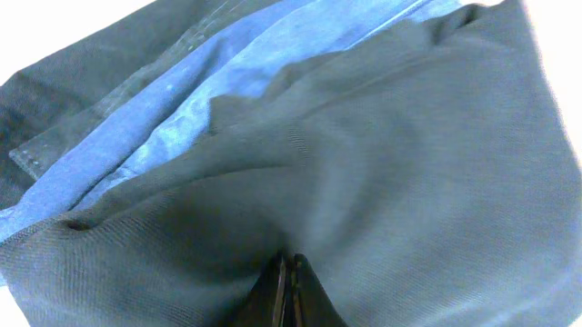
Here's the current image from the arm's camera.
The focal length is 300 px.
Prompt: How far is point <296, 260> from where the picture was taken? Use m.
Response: 0.086 m

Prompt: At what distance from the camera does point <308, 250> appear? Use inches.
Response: 4.7 in

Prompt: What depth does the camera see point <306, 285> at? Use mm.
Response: 71 mm

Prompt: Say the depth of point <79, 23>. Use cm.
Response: 15.0 cm

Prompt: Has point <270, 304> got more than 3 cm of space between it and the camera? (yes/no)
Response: yes

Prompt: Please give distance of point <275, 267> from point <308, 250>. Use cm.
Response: 4.0 cm

